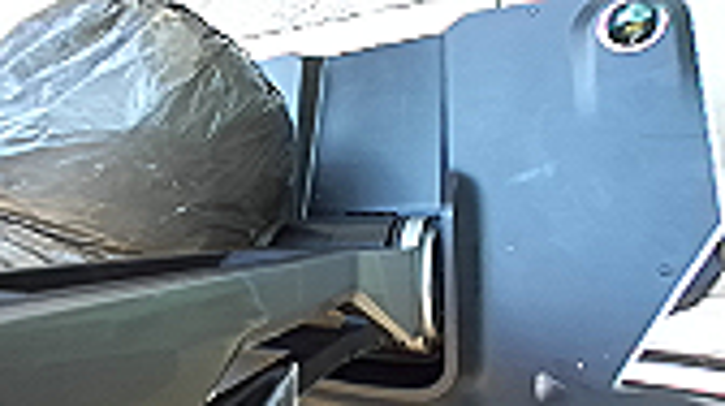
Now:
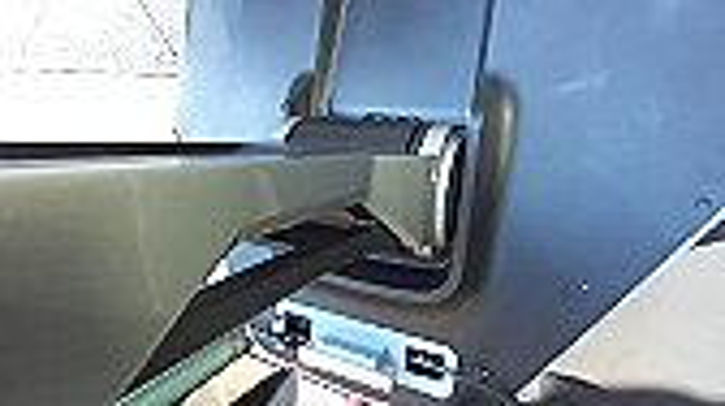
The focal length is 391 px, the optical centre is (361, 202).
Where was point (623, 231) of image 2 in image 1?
[601, 304]
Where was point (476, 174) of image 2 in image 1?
[456, 262]
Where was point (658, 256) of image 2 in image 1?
[639, 326]
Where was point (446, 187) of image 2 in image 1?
[430, 277]
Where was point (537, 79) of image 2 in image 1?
[495, 172]
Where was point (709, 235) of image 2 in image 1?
[678, 304]
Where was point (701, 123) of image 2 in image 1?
[644, 198]
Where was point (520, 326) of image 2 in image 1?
out of view
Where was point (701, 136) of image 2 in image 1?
[647, 209]
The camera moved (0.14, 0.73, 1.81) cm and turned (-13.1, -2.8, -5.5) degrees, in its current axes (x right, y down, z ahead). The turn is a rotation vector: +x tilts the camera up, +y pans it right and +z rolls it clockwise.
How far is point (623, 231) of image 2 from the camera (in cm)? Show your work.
Match in image 1: (601, 304)
Lens distortion: small
Corrected for the turn = (601, 304) rotated by (13.1, 2.8, 5.5) degrees = (611, 237)
Shift in x = 611 − 623 = -12 px
Pixels from centre = 611 − 361 = 250 px
Depth = (focal length × move right − pixels from centre × move ahead) ÷ shift = (391 × 0.14 − 250 × 1.81) ÷ (-12) = (54.74 − 452.5) ÷ (-12) = -397.76 ÷ (-12) = 33.1 cm
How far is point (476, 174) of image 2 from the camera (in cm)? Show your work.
Match in image 1: (456, 262)
Lens distortion: small
Corrected for the turn = (456, 262) rotated by (13.1, 2.8, 5.5) degrees = (473, 182)
Shift in y = 182 − 174 = 8 px, too small to triangulate
Estimated depth ≈ 36.3 cm
